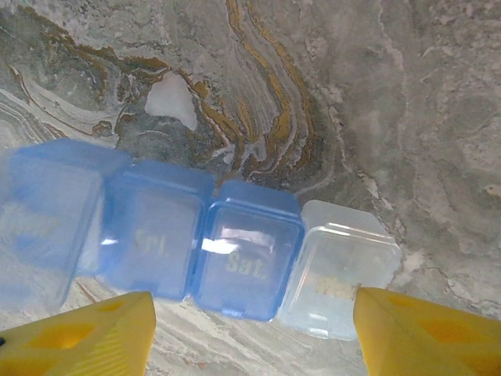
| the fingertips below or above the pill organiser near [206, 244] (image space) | below |
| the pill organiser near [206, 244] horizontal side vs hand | left |
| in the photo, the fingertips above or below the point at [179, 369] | above |
